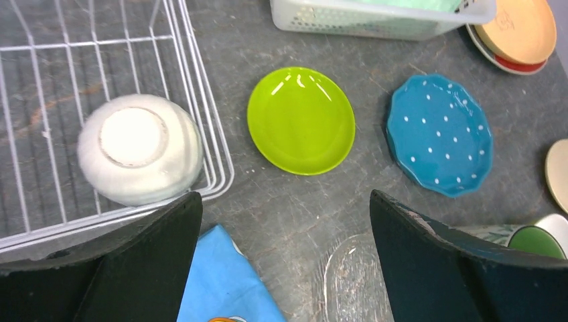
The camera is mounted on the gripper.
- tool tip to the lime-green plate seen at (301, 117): 26.1 centimeters
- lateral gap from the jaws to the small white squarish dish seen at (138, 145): left: 12.7 centimeters
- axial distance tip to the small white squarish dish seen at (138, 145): 9.0 centimeters
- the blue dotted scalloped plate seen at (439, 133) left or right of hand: right
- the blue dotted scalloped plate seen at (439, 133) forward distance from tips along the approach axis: 24.3 centimeters
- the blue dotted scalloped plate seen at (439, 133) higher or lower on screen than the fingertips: higher
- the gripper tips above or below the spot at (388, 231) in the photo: above
